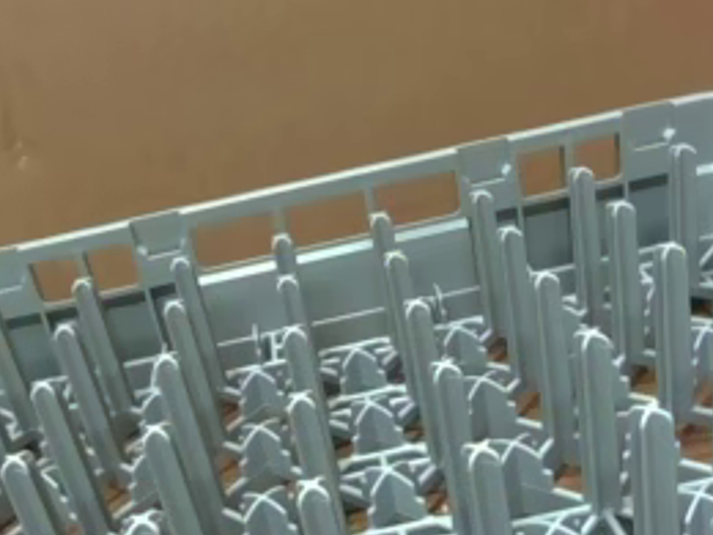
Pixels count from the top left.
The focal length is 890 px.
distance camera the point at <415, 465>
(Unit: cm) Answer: 41.3 centimeters
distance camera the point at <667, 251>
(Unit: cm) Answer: 38.9 centimeters
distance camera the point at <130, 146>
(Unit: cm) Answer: 58.5 centimeters
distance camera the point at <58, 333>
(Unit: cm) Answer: 46.8 centimeters
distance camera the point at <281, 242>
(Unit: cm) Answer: 50.6 centimeters
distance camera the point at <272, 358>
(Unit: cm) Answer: 51.5 centimeters
